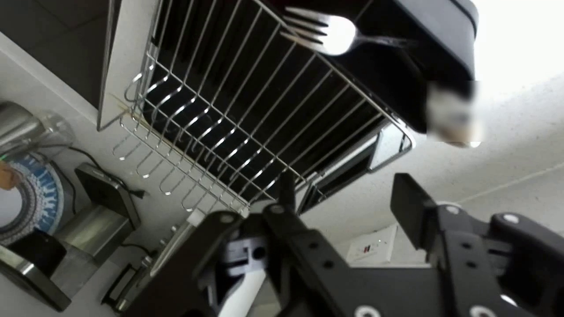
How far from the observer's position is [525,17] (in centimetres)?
33.7

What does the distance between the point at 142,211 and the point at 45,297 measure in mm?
332

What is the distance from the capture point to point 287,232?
0.339ft

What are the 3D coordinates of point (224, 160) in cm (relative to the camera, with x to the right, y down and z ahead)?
(-10.2, 0.1, 55.1)

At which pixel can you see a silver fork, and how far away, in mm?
[337,35], 234 mm

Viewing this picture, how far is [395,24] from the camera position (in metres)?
0.215

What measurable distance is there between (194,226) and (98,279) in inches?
22.87

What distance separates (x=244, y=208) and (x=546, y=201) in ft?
1.524

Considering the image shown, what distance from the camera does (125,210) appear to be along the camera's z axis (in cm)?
105.2

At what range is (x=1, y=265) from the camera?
2.700 feet

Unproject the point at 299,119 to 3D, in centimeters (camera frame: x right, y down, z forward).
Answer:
(2.1, -5.4, 43.5)

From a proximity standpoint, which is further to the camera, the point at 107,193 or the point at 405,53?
the point at 107,193

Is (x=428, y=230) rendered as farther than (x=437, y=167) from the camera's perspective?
No

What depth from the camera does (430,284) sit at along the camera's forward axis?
0.292 ft

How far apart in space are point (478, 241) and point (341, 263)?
45 mm

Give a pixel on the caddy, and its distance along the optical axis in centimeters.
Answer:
(434, 31), 21.0 centimeters

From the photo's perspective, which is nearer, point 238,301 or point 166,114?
point 166,114

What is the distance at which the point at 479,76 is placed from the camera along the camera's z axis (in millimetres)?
391

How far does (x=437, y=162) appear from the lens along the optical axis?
49.4 cm
